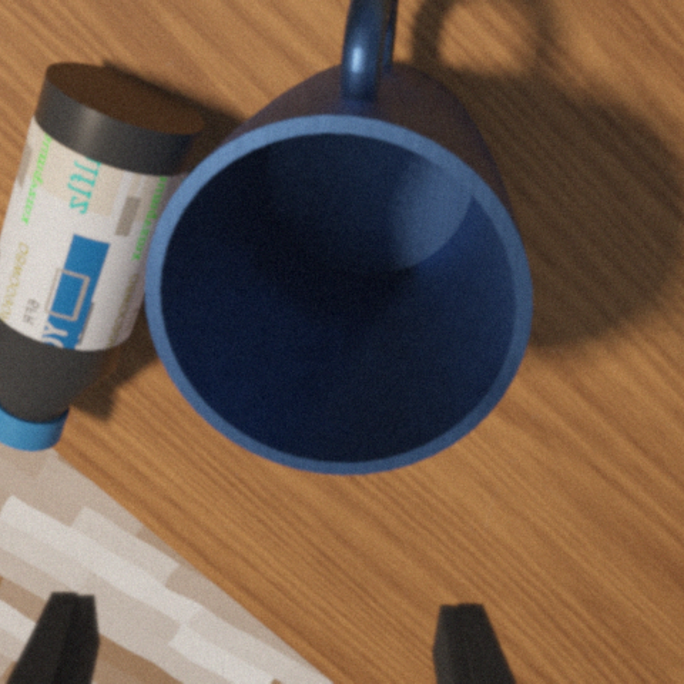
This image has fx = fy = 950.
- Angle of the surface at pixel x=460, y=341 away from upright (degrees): 2
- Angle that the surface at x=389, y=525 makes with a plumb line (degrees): 90
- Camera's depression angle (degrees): 65
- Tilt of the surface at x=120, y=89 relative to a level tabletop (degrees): 90
